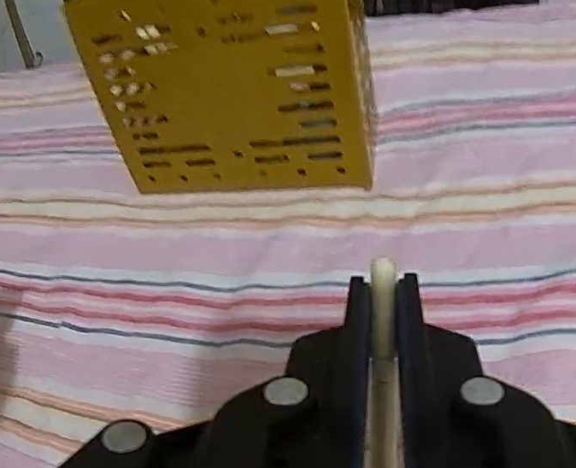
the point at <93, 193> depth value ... 33.4 centimetres
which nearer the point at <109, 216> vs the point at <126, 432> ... The point at <126, 432>
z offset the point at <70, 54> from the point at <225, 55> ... 153.2 centimetres
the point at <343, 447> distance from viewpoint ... 7.2 centimetres
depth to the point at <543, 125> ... 28.2 centimetres
